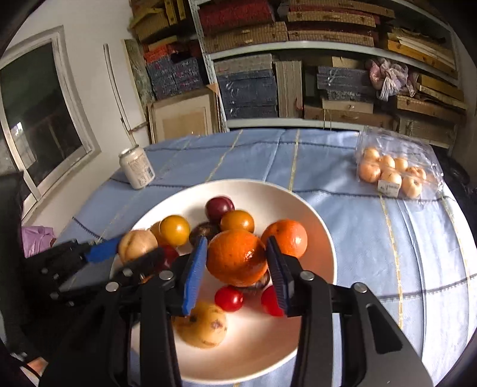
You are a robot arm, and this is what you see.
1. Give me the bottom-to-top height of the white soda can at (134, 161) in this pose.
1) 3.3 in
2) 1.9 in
1
